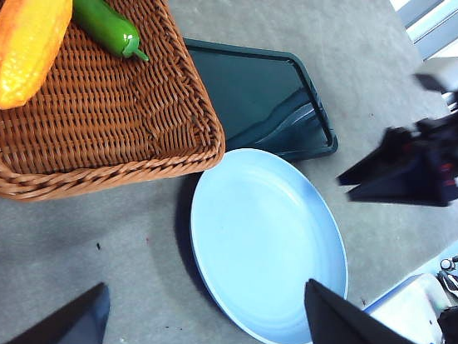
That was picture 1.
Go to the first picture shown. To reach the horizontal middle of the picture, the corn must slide right.
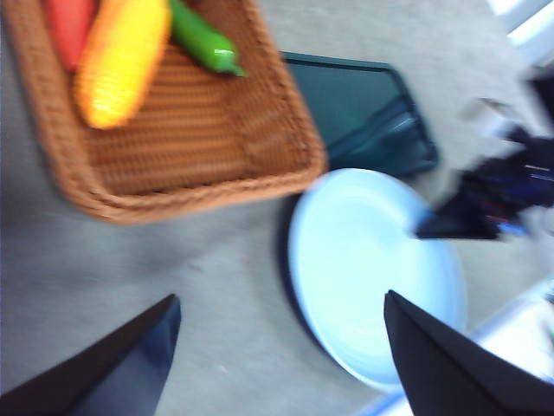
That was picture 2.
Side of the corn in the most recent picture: left.
